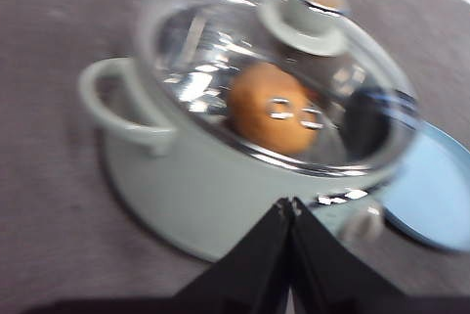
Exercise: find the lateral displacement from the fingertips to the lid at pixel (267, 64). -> Left: 0.020 meters
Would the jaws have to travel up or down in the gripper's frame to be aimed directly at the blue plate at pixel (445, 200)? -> Down
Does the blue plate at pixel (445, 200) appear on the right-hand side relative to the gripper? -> Yes
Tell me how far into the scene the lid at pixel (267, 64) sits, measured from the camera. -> 0.412 meters
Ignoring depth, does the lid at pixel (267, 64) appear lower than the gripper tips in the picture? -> No
